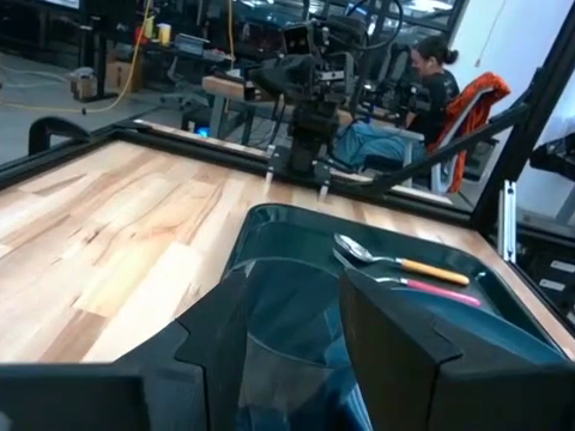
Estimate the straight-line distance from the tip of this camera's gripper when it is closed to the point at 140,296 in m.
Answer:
0.285

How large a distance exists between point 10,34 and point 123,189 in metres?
5.607

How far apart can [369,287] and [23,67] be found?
19.512 feet

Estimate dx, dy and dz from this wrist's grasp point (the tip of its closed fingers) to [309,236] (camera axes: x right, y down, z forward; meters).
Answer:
(0.029, 0.010, 0.453)

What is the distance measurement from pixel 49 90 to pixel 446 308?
529.0 cm

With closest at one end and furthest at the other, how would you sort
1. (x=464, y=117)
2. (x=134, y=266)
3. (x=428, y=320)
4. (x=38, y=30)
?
(x=428, y=320)
(x=134, y=266)
(x=464, y=117)
(x=38, y=30)

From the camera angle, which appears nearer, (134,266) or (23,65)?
(134,266)

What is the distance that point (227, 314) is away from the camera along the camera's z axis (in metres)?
0.076

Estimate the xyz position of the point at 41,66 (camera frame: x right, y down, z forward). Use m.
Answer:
(-3.161, -1.917, 4.723)

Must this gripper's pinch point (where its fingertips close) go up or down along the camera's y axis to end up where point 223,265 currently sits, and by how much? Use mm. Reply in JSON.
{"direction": "down", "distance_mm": 36}

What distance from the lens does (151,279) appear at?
1.243ft

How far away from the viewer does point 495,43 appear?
10.843 feet

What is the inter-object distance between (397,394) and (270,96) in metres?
0.551

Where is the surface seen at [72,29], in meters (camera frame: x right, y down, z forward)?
(-2.683, -2.326, 4.625)

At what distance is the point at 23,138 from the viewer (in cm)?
300.4

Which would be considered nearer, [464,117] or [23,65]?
[464,117]

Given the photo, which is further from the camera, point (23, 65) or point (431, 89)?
point (23, 65)

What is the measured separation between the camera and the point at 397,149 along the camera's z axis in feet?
7.517

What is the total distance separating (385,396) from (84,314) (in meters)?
0.304

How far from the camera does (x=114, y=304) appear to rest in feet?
1.086

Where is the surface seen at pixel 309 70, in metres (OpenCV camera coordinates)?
(0.030, -0.203, 0.548)

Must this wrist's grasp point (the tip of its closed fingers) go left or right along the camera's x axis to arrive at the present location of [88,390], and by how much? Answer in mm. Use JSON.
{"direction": "left", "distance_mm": 20}

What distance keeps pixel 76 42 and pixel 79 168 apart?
17.038 feet

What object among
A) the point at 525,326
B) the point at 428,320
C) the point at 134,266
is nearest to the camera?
the point at 428,320

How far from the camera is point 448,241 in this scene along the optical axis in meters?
0.686

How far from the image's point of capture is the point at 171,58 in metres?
4.593

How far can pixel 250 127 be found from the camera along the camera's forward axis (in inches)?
121.20
